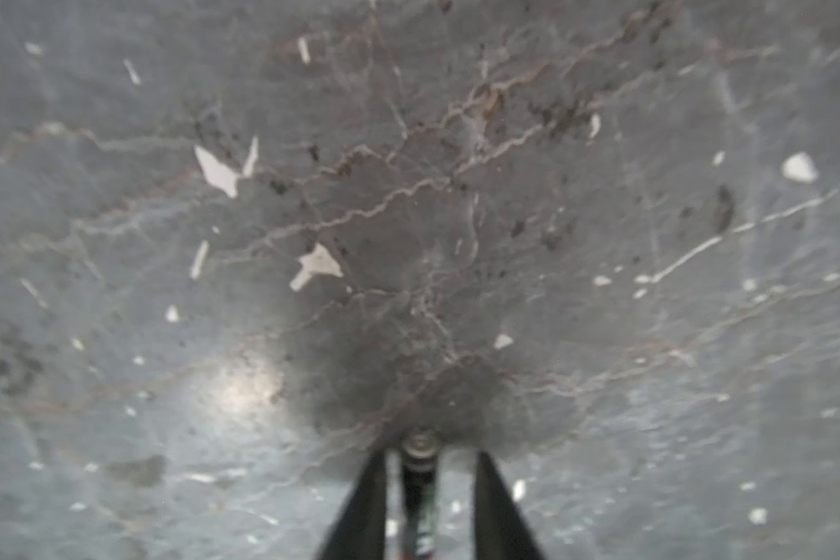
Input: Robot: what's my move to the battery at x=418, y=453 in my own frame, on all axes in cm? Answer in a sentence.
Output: In gripper coordinates, the offset from the fingertips to the battery at x=418, y=453 is 0.2 cm left, 0.4 cm up and 0.1 cm forward.
